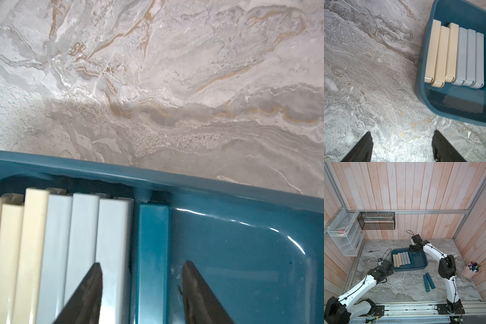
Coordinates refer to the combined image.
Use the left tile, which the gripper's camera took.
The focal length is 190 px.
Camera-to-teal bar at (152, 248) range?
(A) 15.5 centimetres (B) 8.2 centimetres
A
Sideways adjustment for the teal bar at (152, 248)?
Right by 0.7 centimetres.
